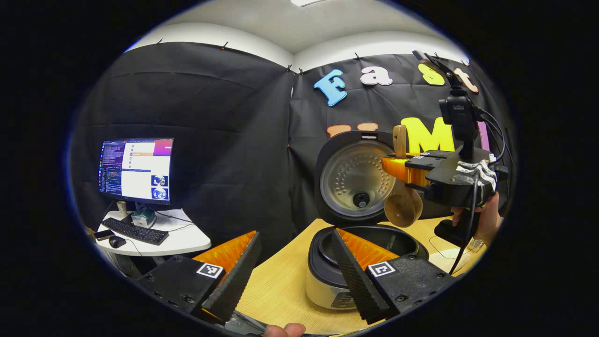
Input: How far is the surface at (286,69) from the surface at (309,200)? Use cm.
Output: Approx. 123.6 cm
Input: How far is the surface at (206,178) from the surface at (255,70)? Use cm.
Output: Approx. 87.1 cm
Input: How far is the surface at (186,153) from the surface at (310,149)? Use cm.
Output: Approx. 75.1 cm
Input: Give me the range from the camera to the surface at (286,69). Use cm.
Output: Approx. 102.5 cm
Input: what depth is the surface at (309,200) at
Use cm.
Output: Approx. 97.0 cm
Input: The surface at (186,153) — depth? Use cm.
Output: Approx. 59.1 cm
Input: How far is the surface at (310,149) from me, looking through this camera? Use cm.
Output: Approx. 97.0 cm
Input: I'd like the distance from the camera to the surface at (292,58). Use cm.
Output: Approx. 154.8 cm
